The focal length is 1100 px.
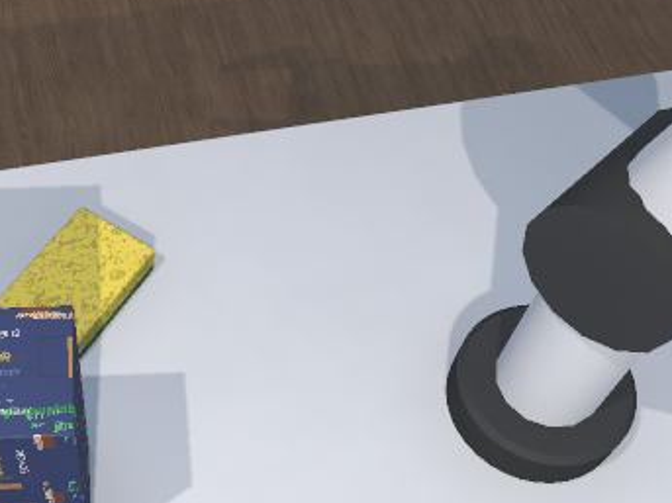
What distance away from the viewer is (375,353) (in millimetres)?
710

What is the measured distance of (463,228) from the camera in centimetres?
77.6

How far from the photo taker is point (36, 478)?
50.3cm

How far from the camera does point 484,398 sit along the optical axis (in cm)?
66.4

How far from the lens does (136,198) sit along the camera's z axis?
0.750 meters

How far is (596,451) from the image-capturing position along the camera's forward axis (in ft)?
2.154
